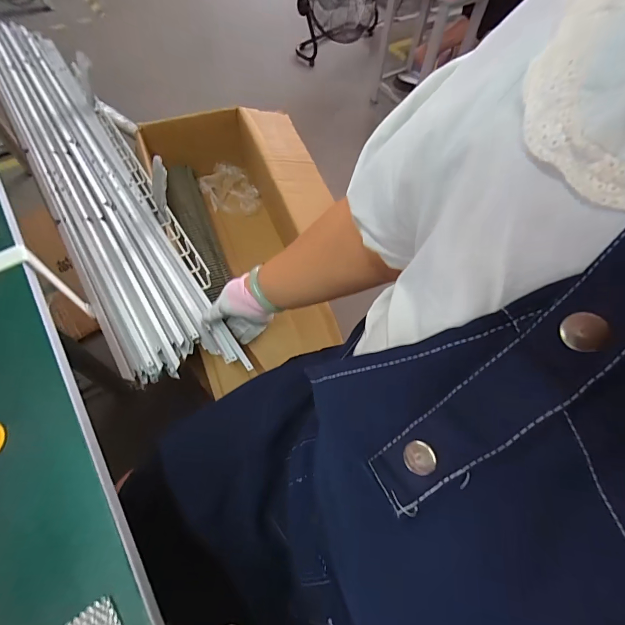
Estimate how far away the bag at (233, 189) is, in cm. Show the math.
Edge pixels: (200, 189), (257, 189)
Physical size ~ 15.3 cm
Size in pixels = 257 - 200 = 57 px
Focal length ~ 360 px
Depth = focal length * physical size / size in pixels = 360 * 15.3 / 57 = 96.6 cm
